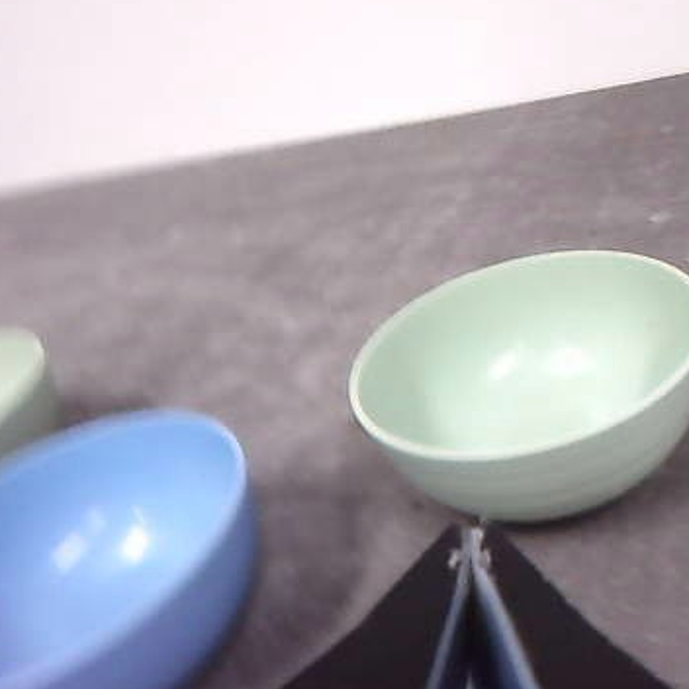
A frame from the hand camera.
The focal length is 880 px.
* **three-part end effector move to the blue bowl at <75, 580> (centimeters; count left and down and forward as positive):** [+16.0, +13.5, +19.1]
